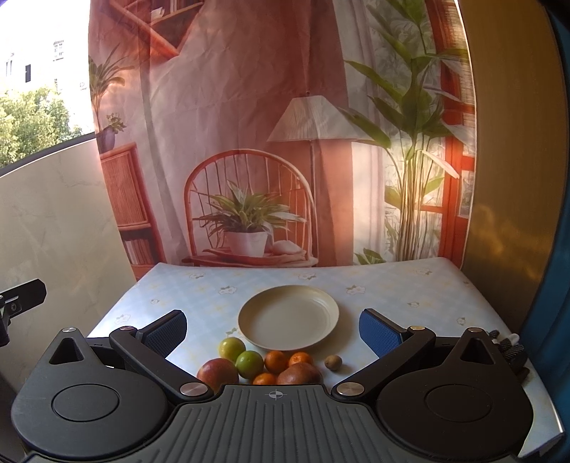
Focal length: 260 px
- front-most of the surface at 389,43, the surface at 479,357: the surface at 479,357
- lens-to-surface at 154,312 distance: 0.582 m
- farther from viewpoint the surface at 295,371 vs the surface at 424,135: the surface at 424,135
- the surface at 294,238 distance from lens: 0.788 m
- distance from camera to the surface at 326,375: 0.385 m
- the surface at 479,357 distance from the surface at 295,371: 0.309 m
